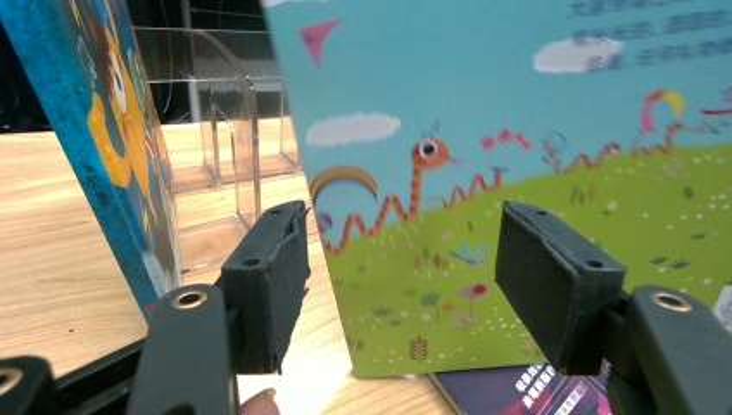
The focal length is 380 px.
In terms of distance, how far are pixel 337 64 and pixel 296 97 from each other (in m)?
0.02

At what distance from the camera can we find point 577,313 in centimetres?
6.5

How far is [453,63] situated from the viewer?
0.424 feet

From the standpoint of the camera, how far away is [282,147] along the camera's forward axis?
0.41 metres

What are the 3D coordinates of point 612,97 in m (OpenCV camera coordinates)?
(0.089, -0.040, 0.135)

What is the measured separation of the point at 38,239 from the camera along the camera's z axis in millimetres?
255

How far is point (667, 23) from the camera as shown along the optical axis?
12.4cm

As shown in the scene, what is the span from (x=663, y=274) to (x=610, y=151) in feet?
0.23

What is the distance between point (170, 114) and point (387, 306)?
1902 mm

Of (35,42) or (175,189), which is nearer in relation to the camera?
(35,42)

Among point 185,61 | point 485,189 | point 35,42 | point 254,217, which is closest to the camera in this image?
point 35,42

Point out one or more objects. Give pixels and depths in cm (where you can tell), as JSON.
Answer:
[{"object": "clear acrylic rack", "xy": [223, 130]}, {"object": "green meadow", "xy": [542, 194], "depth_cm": 15.2}, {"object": "dark book", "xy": [518, 393], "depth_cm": 18.9}]

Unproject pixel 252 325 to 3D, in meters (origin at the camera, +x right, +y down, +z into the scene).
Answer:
(-0.021, 0.022, 0.069)

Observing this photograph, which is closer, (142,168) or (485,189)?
(485,189)

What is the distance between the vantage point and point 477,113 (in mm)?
137

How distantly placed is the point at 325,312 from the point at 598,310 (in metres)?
0.19

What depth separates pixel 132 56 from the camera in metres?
0.24

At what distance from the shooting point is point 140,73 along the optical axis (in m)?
0.26
